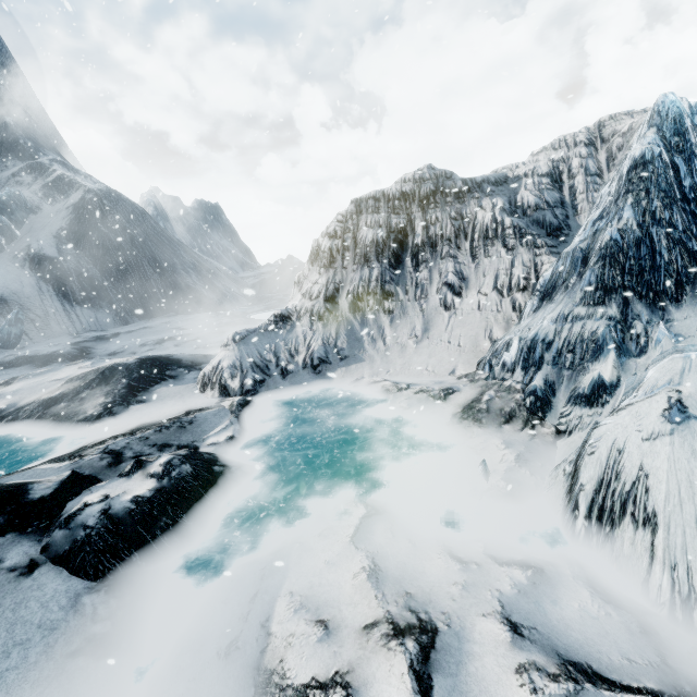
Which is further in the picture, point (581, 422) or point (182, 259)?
point (182, 259)

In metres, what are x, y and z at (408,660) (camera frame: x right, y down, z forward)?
(0.38, 1.94, 2.17)

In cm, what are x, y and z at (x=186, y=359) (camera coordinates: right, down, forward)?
(-493, 35, 1063)

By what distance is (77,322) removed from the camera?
68.7 feet

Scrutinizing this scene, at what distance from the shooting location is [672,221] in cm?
621

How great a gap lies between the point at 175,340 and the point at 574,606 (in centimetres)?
1624

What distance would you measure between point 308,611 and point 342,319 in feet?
24.6

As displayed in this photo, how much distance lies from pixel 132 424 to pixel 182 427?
1758 millimetres

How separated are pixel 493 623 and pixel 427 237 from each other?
949 cm

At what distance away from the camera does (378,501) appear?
13.4ft

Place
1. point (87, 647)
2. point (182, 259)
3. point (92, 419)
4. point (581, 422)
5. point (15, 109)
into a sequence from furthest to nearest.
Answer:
point (15, 109) → point (182, 259) → point (92, 419) → point (581, 422) → point (87, 647)

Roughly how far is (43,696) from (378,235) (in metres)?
10.3

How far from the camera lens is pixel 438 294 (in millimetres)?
9422

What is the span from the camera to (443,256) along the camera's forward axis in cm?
990

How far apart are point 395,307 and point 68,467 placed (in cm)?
757

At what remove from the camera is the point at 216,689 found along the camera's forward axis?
8.05ft

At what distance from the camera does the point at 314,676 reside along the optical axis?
7.36ft

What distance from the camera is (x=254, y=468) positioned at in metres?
5.10

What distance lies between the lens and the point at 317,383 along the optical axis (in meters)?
8.16

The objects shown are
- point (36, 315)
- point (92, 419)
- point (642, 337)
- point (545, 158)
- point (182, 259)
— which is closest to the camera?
point (642, 337)

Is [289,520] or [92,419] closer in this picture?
[289,520]

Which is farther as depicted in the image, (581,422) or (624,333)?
(624,333)

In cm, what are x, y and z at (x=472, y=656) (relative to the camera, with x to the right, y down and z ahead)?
(79, 198, 224)
